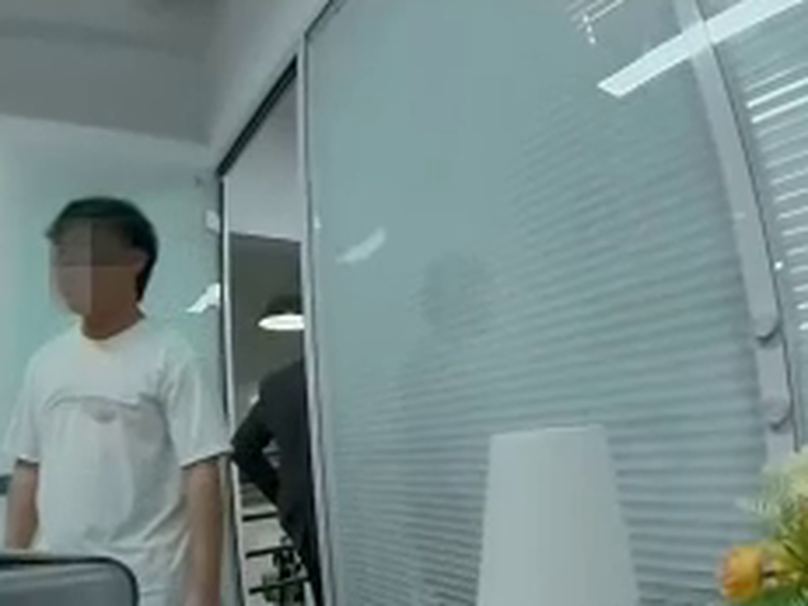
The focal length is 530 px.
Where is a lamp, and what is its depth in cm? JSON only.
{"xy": [550, 555], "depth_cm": 44.0}
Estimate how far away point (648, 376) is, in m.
0.67
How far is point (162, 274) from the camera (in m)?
2.12
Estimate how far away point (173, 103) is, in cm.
225.8
